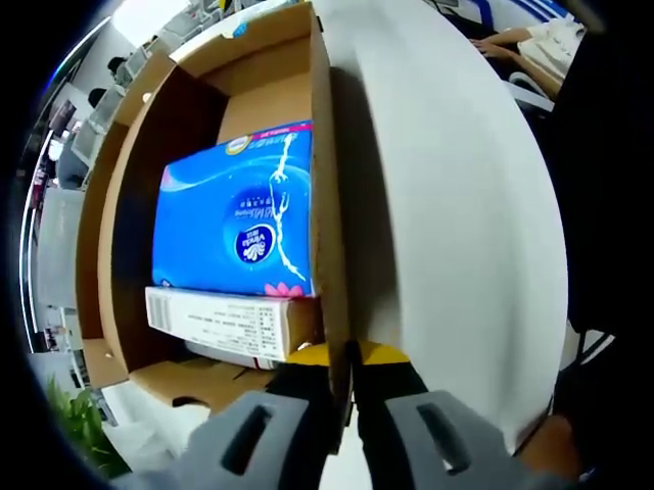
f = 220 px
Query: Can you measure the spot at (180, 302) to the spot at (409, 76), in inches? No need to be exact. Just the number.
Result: 11
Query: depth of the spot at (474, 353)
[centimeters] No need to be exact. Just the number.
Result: 13
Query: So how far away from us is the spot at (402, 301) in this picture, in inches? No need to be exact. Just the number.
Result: 6
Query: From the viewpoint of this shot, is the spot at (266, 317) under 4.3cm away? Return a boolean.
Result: false
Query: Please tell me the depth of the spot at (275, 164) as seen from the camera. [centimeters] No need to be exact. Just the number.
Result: 10
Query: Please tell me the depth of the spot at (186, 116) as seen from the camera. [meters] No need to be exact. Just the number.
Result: 0.14
